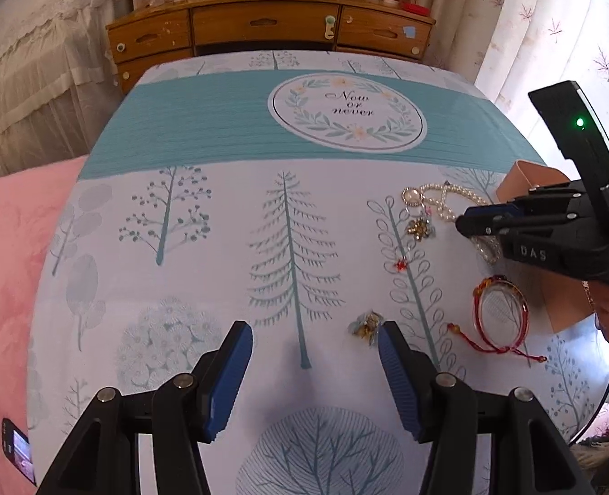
Between the surface at (363,294) and the surface at (240,61), the lens is nearest to the surface at (363,294).
distance from the surface at (473,119) to the surface at (375,183) is roughly 10.5 in
The z-distance from the camera to the surface at (547,239) is 4.2 in.
Straight-line distance, the surface at (211,237) to the surface at (363,294): 4.6 in.
The surface at (131,112) is at a depth of 11.7 in.
Between the surface at (375,183) and the surface at (473,119), the one that lies farther from the camera is the surface at (473,119).
Along the camera's viewing axis, the surface at (211,237) is 7.9 in out.
Going straight from the surface at (547,239) to the surface at (131,112) covers 17.8 in.
